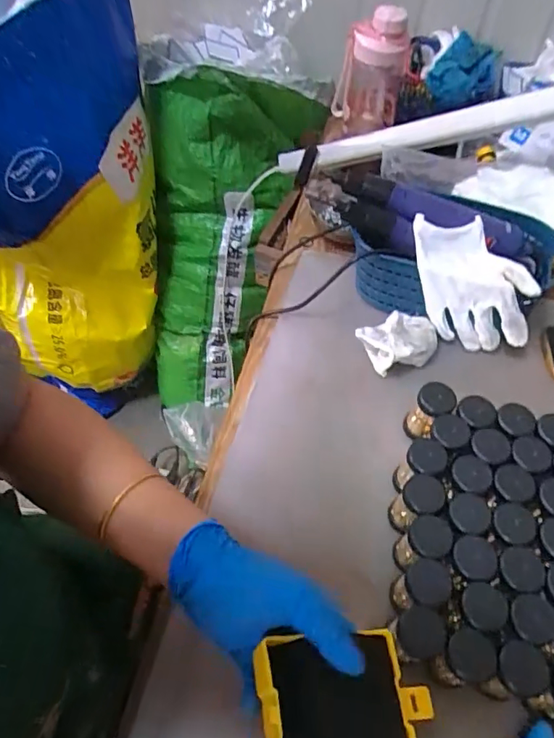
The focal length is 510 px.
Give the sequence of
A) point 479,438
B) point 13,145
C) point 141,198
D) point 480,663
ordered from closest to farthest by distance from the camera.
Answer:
point 480,663
point 479,438
point 13,145
point 141,198

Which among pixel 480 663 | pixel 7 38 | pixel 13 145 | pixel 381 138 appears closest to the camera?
pixel 480 663

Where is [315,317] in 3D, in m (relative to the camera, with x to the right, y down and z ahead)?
(0.046, -0.062, 0.605)

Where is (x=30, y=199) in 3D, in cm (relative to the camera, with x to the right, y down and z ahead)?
(-31.9, -21.9, 65.8)

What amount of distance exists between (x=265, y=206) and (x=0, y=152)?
1.303 feet

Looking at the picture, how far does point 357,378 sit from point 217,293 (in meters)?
0.449

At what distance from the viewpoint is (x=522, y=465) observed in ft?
1.444

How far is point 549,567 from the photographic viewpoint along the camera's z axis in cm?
39.6

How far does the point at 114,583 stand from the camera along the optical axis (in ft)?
1.479

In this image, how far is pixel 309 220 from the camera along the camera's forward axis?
703mm

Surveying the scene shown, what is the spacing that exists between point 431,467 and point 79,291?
2.340 ft

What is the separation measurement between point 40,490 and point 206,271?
1.974ft

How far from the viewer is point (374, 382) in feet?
1.822

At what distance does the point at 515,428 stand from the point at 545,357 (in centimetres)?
15.4

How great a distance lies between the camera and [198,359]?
3.289ft

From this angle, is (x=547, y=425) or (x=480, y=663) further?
(x=547, y=425)

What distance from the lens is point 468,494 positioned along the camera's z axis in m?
0.429

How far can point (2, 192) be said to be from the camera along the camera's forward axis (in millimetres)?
639

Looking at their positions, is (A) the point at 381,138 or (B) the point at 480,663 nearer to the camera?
(B) the point at 480,663

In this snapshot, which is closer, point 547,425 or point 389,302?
point 547,425

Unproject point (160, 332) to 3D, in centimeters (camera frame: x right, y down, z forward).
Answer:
(-22.9, -7.2, 100.2)

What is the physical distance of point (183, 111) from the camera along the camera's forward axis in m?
0.762

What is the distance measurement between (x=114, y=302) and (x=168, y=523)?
0.643 meters
